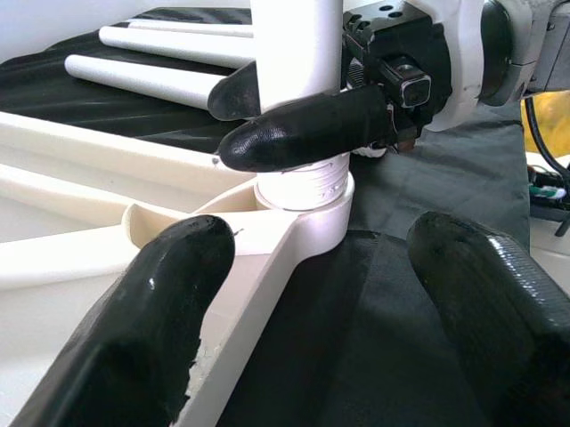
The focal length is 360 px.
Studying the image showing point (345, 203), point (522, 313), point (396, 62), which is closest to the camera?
point (522, 313)

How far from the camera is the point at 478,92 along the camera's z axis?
0.154m

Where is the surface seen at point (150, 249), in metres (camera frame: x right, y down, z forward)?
(-0.028, 0.008, 0.074)

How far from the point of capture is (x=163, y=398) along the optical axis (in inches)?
2.54

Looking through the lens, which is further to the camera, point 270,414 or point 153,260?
point 270,414

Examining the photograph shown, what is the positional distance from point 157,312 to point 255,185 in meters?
0.142

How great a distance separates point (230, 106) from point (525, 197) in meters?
0.201

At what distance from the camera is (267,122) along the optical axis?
0.141 m

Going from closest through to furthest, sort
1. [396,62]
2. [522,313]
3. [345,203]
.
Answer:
[522,313], [396,62], [345,203]

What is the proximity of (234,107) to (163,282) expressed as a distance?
15.6cm

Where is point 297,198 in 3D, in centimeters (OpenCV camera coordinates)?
(0.5, -0.7, 18.1)

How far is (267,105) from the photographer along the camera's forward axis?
15.6 cm

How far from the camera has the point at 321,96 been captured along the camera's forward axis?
144 mm

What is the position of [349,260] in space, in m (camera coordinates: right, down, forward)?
(0.036, 0.028, 0.213)

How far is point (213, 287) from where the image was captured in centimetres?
8.4

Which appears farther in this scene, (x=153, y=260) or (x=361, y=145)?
(x=361, y=145)

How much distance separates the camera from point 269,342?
0.571 feet

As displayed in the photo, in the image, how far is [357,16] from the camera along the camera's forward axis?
0.157 m

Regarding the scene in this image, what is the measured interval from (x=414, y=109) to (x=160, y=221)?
125mm

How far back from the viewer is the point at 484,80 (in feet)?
0.525

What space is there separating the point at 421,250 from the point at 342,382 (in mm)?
95

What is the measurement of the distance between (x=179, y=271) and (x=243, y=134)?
0.085 meters

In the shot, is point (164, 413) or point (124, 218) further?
point (124, 218)
